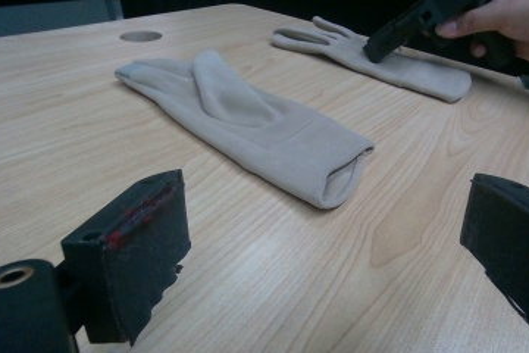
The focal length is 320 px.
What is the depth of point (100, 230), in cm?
6.2
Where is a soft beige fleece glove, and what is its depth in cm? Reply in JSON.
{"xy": [441, 81], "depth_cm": 33.5}
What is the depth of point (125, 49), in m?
0.36
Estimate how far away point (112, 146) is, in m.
0.21
